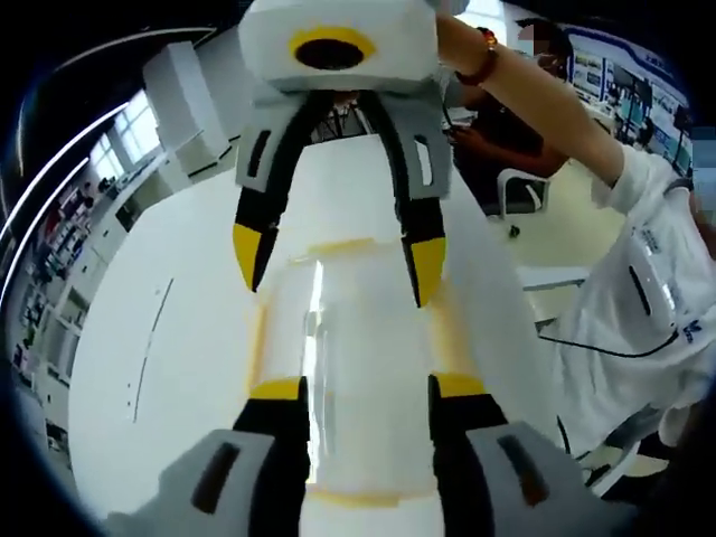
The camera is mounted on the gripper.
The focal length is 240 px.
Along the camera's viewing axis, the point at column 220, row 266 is 35 cm out.
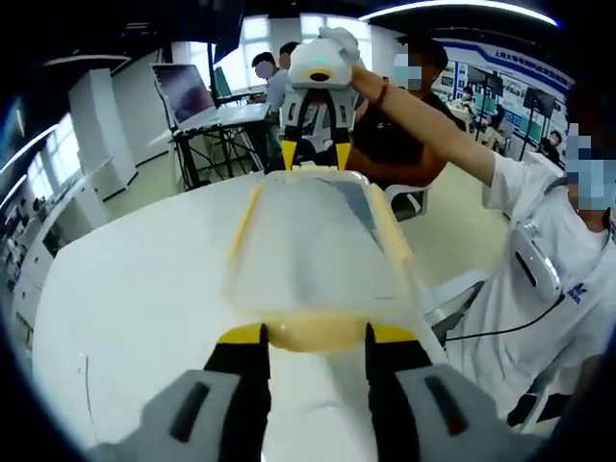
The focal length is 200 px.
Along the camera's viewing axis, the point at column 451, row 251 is 118 cm out.
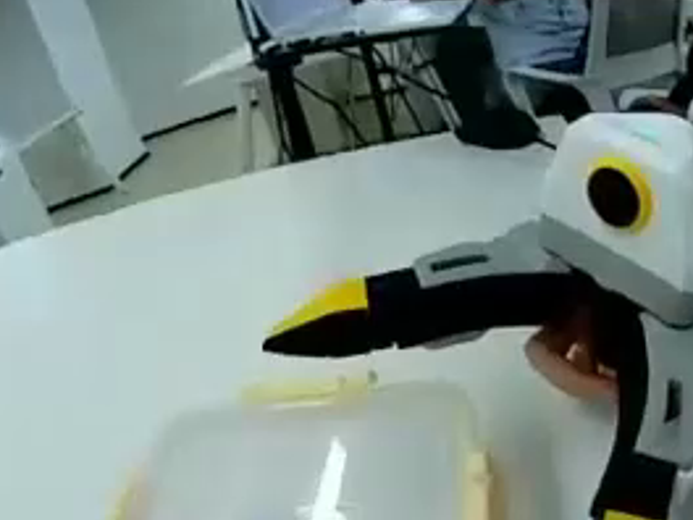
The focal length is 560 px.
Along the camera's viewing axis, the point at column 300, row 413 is 32 cm out.
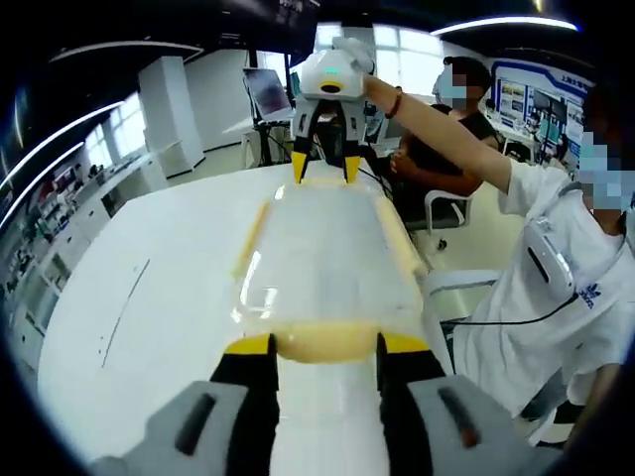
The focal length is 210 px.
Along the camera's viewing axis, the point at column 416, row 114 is 28 cm out.
